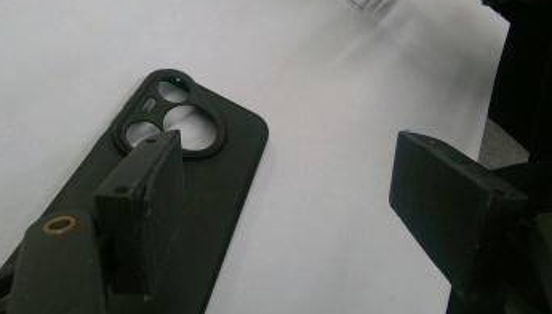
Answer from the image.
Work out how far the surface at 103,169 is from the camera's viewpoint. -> ~15 centimetres
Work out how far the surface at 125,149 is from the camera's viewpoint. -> ~16 centimetres
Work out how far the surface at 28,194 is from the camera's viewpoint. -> ~14 centimetres
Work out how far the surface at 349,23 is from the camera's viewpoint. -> ~33 centimetres
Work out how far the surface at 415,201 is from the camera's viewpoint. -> ~10 centimetres
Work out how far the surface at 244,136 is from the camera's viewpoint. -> ~20 centimetres
